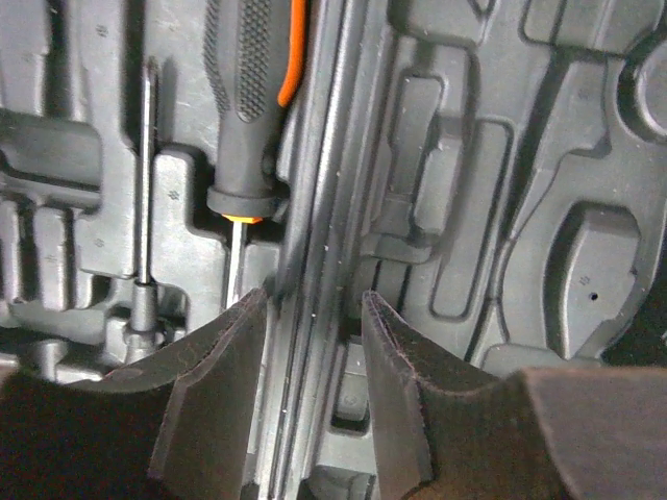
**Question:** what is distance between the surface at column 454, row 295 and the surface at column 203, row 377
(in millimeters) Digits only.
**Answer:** 114

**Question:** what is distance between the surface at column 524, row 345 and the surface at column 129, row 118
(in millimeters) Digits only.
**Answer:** 174

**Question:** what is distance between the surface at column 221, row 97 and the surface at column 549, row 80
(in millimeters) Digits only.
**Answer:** 107

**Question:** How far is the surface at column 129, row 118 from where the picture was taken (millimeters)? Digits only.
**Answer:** 139

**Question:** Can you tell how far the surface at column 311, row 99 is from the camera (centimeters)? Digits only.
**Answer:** 12.5

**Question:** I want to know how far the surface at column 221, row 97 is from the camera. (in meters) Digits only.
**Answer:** 0.127

